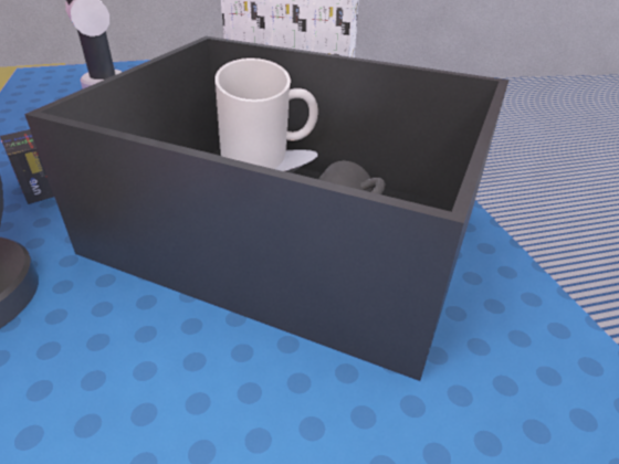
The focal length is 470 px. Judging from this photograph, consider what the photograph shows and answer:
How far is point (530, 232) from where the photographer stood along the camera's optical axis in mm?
2184

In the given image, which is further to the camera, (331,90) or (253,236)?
(331,90)

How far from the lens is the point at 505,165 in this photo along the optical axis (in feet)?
8.832

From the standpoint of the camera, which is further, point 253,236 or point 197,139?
point 197,139

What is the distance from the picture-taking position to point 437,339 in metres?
0.448

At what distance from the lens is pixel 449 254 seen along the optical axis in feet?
1.067

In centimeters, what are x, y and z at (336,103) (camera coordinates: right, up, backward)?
(3.5, 16.9, -61.7)

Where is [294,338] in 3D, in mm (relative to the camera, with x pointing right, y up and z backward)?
(-14, -101, -444)

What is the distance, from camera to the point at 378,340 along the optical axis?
40.3 cm

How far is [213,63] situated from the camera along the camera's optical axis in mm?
660

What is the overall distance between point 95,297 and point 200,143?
0.297 m

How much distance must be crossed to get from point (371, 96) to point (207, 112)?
0.247m

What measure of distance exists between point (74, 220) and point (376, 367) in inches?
13.62

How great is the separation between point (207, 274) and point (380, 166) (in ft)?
0.994

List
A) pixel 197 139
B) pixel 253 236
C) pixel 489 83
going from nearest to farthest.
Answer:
pixel 253 236, pixel 489 83, pixel 197 139

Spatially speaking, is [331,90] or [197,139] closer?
[331,90]

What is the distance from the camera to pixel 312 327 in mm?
430

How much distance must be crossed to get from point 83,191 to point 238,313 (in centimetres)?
19.5

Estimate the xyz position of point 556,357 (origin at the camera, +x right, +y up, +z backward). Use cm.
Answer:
(22.5, -11.5, -43.5)

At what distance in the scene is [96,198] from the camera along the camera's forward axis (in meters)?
0.457

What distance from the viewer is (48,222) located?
58.1 centimetres

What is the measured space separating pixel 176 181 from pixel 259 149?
0.577ft

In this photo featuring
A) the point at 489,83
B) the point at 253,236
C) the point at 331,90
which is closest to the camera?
the point at 253,236
